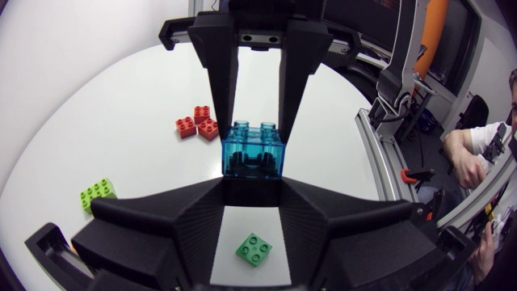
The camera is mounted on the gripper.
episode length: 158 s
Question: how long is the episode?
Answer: 158 s

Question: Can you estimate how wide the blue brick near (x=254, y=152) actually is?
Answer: Approx. 1.3 inches

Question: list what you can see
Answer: A black gripper, toy bricks in red, green and translucent blue, a round white table, and a person at the right edge.

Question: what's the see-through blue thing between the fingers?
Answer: It's a translucent blue toy building brick.

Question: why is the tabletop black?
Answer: It isn't, the tabletop is white.

